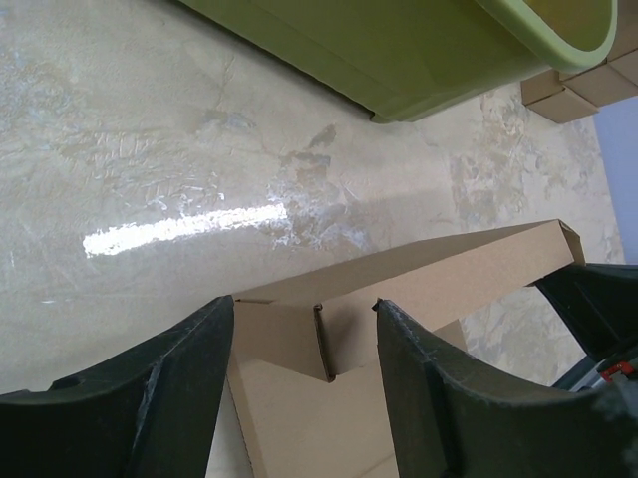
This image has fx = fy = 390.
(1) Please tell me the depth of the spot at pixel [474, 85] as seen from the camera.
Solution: About 26.5 cm
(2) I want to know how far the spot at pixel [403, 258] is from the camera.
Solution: About 24.1 cm
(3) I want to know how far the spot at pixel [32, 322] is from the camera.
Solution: About 20.7 cm
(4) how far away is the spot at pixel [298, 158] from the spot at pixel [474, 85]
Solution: About 13.8 cm
